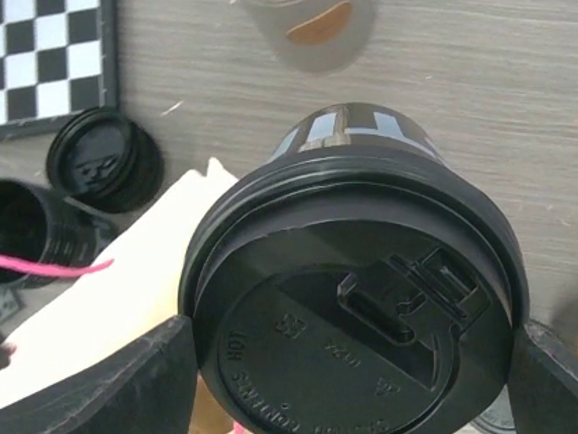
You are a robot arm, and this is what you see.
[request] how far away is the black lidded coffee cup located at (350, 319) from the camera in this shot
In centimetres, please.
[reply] 13.5 centimetres
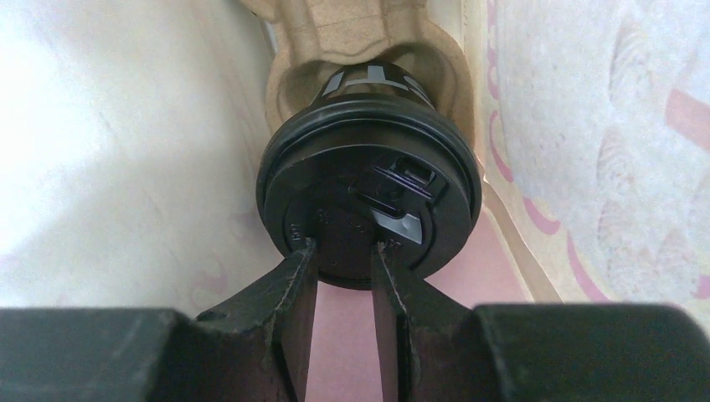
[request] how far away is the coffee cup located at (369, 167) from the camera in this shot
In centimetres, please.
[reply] 13.0 centimetres
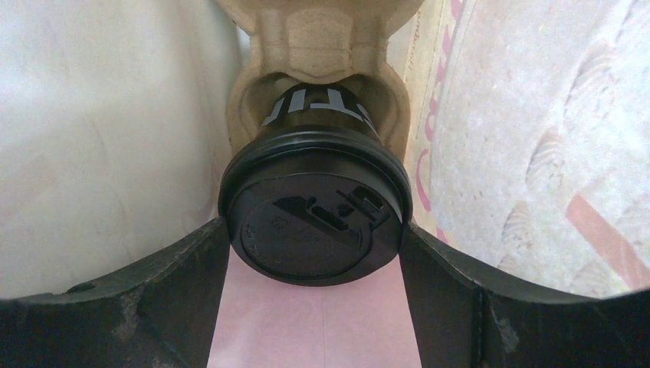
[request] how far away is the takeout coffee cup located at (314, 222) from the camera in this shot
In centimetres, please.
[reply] 13.5 centimetres
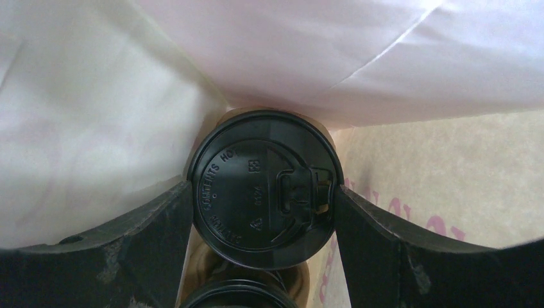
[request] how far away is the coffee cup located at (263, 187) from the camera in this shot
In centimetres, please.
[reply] 14.3 centimetres
